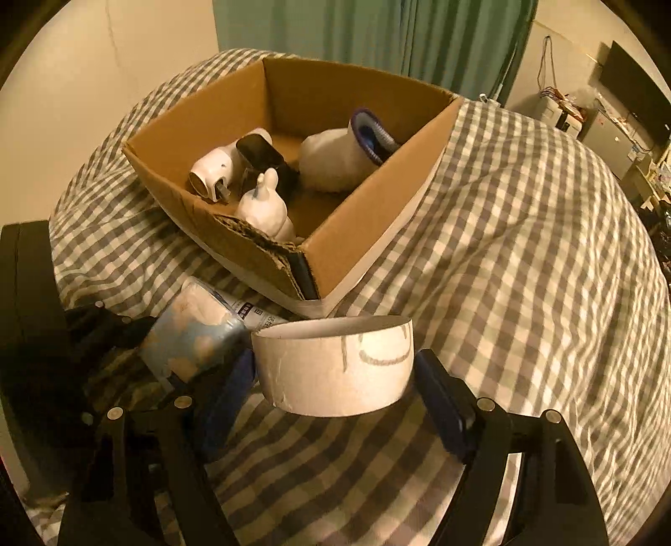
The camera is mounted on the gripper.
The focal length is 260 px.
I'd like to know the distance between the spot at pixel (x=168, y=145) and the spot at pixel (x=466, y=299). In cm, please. About 29.0 cm
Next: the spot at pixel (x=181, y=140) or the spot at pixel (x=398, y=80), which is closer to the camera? The spot at pixel (x=398, y=80)
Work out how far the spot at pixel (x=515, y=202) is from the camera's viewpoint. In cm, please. About 18.8 cm
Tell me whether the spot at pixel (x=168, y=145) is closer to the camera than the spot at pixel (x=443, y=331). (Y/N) N
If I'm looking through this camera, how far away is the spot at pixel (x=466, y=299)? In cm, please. About 14.7 cm
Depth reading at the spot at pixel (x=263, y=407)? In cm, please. About 15.1 cm
